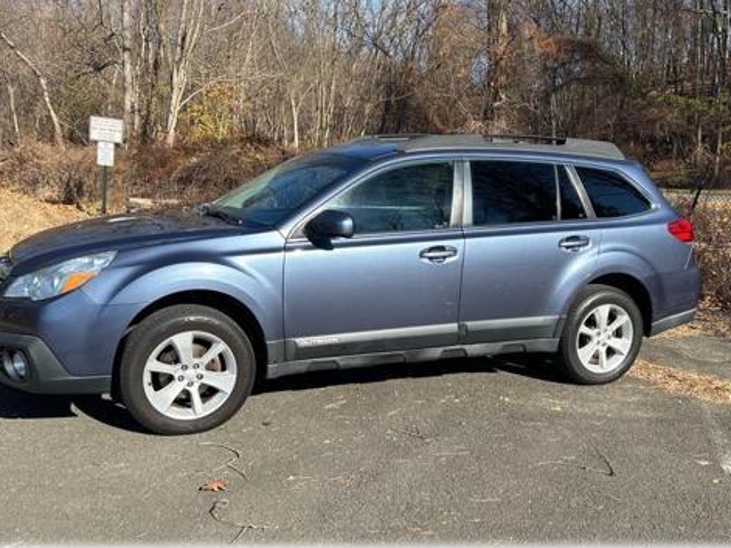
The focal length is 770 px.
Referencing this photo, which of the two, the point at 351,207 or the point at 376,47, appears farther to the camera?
the point at 376,47

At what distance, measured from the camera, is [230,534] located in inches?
132

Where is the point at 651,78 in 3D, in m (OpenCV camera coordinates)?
(15.50, -10.61, 41.31)

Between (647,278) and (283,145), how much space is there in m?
15.9

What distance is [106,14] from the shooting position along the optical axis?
67.1 ft

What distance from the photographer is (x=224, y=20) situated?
26.3 meters

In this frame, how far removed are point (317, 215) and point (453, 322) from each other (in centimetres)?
113

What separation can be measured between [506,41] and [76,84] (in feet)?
63.3

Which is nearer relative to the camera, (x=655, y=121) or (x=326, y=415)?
(x=326, y=415)

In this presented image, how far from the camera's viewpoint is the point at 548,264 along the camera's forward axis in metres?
5.10

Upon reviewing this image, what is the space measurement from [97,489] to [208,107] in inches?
989

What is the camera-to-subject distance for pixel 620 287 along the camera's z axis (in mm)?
5509

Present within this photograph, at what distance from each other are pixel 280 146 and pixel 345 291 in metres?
15.4

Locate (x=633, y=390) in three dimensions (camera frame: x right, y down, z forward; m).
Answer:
(1.90, 0.82, 5.39)

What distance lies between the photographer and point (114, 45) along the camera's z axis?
67.7 ft

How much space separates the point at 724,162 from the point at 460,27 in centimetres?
866

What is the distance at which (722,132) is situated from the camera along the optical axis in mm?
35773

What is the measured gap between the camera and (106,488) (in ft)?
12.3

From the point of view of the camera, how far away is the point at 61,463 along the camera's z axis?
3996 mm

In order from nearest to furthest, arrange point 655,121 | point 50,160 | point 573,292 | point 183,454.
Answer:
point 183,454 → point 573,292 → point 50,160 → point 655,121

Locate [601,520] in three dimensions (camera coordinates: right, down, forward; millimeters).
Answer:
(1086, 1135, 3517)

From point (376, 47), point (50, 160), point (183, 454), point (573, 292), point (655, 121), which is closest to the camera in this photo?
point (183, 454)

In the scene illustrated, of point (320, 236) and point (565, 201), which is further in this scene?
point (565, 201)
